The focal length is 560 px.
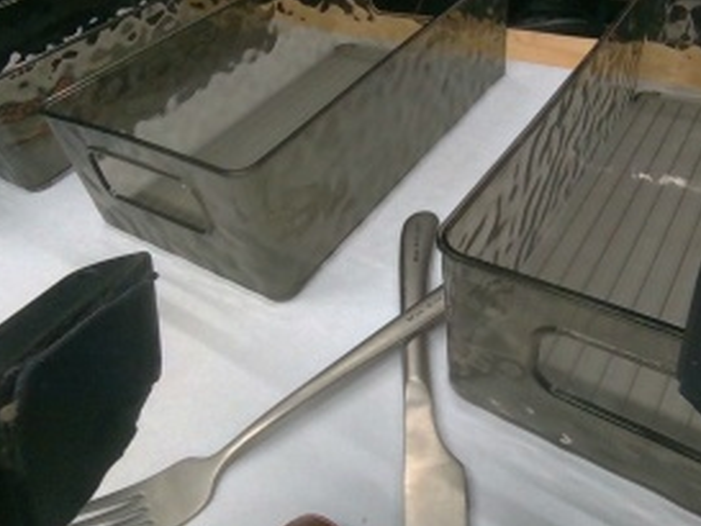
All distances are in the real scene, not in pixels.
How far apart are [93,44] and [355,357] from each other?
29.1cm

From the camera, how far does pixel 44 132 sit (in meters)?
0.364

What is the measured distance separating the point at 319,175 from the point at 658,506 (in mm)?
177

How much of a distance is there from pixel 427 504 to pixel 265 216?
0.124 meters

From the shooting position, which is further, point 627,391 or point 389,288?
point 389,288

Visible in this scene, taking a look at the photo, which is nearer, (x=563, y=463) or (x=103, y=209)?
(x=563, y=463)

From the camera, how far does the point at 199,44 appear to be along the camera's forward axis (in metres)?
0.355

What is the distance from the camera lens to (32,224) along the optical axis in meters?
0.348

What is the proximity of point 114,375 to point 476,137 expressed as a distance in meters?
0.305

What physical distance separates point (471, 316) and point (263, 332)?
11.3 cm

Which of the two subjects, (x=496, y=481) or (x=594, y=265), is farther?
(x=594, y=265)

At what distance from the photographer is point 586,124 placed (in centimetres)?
26.5

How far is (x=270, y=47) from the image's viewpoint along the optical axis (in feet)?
1.329

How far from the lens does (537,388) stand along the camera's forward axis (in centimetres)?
17.8

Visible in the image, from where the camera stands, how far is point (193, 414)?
0.231 m

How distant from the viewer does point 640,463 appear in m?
0.172

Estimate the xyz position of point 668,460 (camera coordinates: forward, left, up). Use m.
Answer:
(0.163, -0.094, -0.058)

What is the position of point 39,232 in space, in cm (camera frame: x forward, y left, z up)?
(34.1, 18.9, 1.9)

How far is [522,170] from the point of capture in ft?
0.683

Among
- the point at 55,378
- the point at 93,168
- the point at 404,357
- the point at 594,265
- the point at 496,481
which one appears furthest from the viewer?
the point at 93,168

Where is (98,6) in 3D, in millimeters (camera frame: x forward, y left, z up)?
(515, 235, 240)

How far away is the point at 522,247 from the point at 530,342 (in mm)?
85

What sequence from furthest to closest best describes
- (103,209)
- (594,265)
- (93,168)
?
(103,209) > (93,168) > (594,265)
